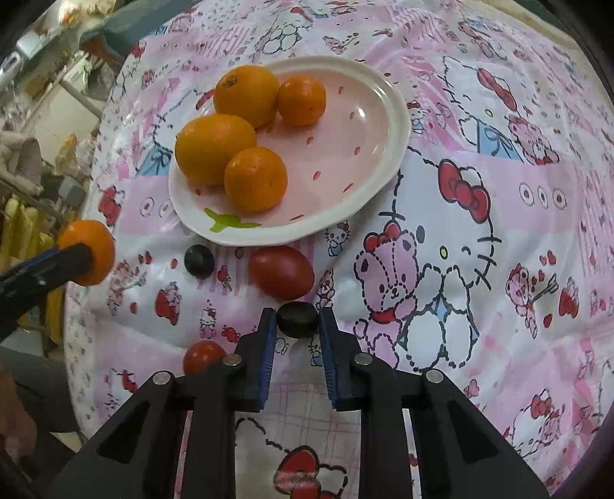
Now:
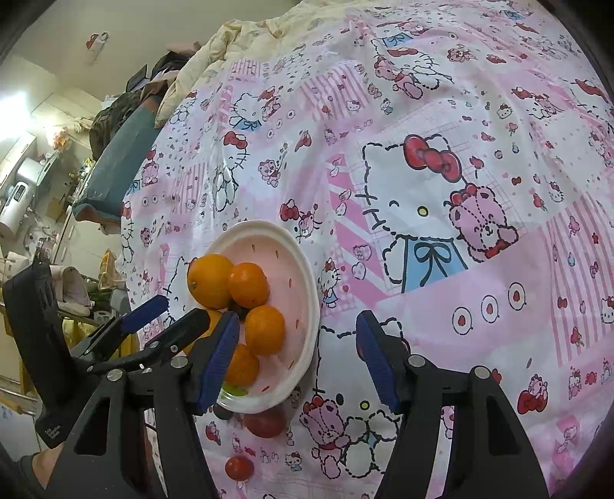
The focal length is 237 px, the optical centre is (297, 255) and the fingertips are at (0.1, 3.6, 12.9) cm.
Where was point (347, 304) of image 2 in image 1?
[432, 138]
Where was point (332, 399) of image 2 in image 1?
[412, 231]
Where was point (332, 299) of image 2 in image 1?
[419, 128]
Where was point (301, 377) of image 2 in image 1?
[370, 198]
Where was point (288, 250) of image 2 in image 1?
[363, 84]
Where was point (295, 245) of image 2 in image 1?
[379, 78]
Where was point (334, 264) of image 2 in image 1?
[420, 105]
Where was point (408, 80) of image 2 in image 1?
[484, 43]
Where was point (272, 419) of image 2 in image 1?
[300, 266]
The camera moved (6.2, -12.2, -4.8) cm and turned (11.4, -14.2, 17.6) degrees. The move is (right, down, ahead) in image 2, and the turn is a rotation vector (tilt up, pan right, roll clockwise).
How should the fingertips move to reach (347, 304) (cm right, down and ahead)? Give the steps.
Match in image 1: (432, 138)
Lens distortion: too large to triangulate
Estimated depth: about 17.2 cm
Right of the camera: about 3.8 cm
Down from the camera: about 3.6 cm
Offset = (right, down, depth) - fingertips = (3.8, 3.6, 17.2) - (0.1, 3.6, 12.9) = (3.7, 0.0, 4.3) cm
Between the fingers? no
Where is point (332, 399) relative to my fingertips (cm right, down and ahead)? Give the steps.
Match in image 1: (412, 231)
Lens distortion: too large to triangulate
Estimated depth: about 15.3 cm
Right of the camera: about 2.6 cm
Down from the camera: about 10.7 cm
Offset = (right, down, depth) - fingertips = (2.6, 10.7, 15.3) - (0.1, 3.6, 12.9) = (2.5, 7.1, 2.4) cm
Between the fingers? no
